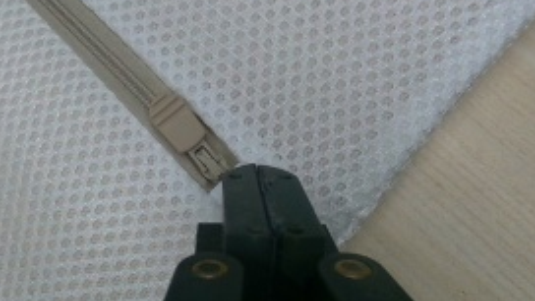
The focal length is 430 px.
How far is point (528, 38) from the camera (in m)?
0.115
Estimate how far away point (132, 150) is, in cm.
12.3
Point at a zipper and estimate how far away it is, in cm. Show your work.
Pixel: (160, 109)
Endpoints: (88, 64), (118, 36)
Size in pixels = √((118 − 88)² + (64 − 36)²) = 41 px
Real size ≈ 1.2 cm
Depth = focal length × real size / size in pixels = 430 × 1.2 / 41 = 12.6 cm
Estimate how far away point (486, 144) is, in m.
0.113
